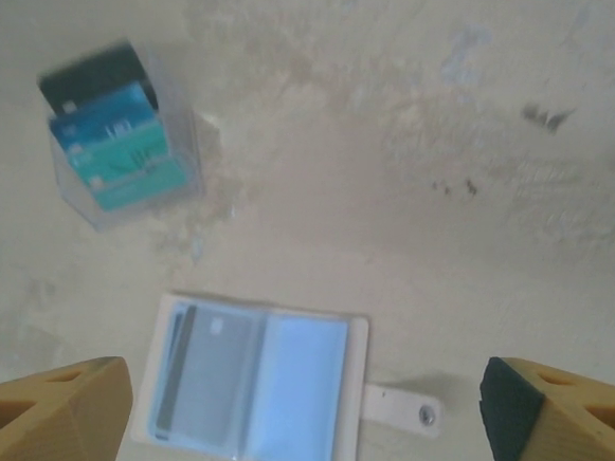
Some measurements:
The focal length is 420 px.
Report the depth value at the greyish card @ (210, 383). -> approx. 29.4 cm
Now determine: the card holder @ (254, 383) or the spot at pixel (20, 38), which is farther from the camera? -> the spot at pixel (20, 38)
Estimate the distance from the camera to the spot at pixel (457, 137). -> approx. 31.2 cm
Is the spot at pixel (602, 313) at less than 10 cm from the camera? Yes or no? -> no
How far is the spot at pixel (313, 348) from me, looking through this camera? -> approx. 28.6 cm
How far does the spot at pixel (544, 68) lie from the point of view of this shot? -> approx. 31.2 cm
In this photo, does the spot at pixel (432, 169) lie less than 80 cm from the point the shot was taken from? Yes or no? -> yes
What's the z-distance of the spot at pixel (132, 279) from the camera? -> approx. 34.4 cm
